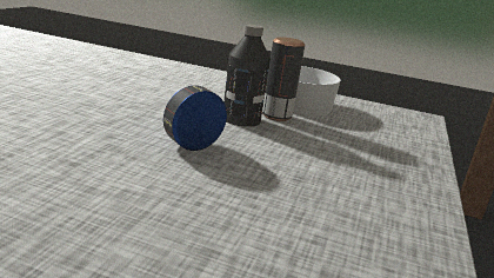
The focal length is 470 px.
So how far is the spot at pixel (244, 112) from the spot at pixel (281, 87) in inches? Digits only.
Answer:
3.2
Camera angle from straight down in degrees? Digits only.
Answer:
69
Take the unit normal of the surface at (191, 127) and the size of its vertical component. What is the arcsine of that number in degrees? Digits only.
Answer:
0
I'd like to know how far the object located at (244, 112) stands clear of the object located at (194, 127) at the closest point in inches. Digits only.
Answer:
3.1
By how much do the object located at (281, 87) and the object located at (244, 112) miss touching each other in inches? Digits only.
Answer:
0.5
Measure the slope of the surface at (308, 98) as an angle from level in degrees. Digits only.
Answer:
85
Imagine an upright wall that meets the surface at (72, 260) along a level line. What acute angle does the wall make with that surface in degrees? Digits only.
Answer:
90
